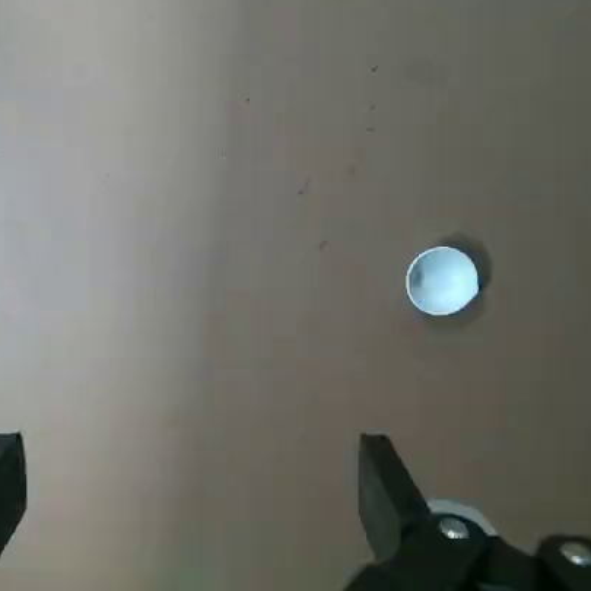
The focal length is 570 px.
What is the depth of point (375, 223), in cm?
54.9
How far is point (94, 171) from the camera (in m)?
0.562
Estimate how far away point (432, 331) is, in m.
0.562
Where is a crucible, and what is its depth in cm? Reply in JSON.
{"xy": [441, 282], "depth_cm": 54.5}
